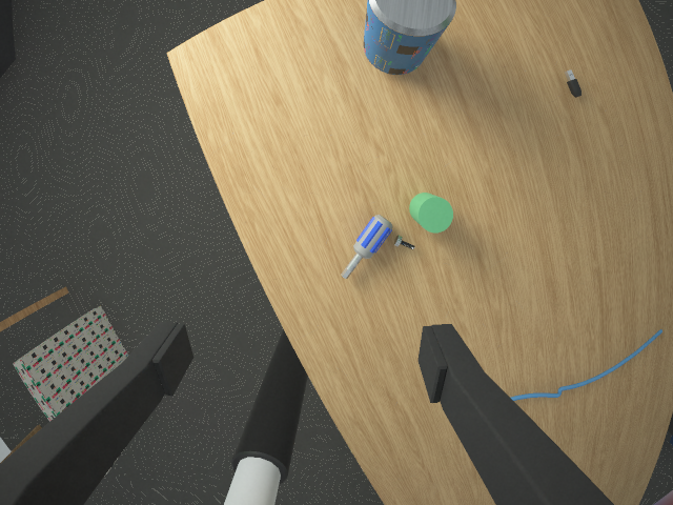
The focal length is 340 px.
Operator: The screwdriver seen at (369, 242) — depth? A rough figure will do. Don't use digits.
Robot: Three hundred forty-one millimetres
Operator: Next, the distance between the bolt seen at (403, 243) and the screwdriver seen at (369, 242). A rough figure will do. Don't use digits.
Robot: Forty millimetres
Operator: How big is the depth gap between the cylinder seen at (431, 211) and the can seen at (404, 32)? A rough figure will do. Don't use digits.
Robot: One hundred millimetres
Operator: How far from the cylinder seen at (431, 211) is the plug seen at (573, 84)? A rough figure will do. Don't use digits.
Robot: Two hundred forty-six millimetres
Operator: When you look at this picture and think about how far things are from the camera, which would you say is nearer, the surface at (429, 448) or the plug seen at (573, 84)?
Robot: The plug seen at (573, 84)
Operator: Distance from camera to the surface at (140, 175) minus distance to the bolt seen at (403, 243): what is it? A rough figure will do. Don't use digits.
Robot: Nine hundred forty millimetres
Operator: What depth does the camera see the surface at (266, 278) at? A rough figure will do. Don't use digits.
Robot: Three hundred seventy-nine millimetres
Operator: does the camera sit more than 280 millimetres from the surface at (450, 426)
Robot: Yep
